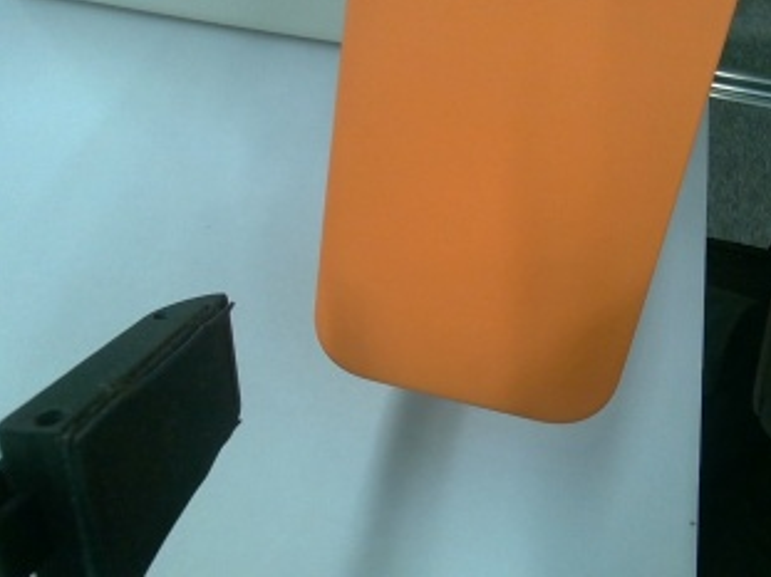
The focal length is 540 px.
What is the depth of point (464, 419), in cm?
18.2
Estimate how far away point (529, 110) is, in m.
0.107
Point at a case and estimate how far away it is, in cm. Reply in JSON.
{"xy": [509, 194], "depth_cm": 11.3}
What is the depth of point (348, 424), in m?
0.181
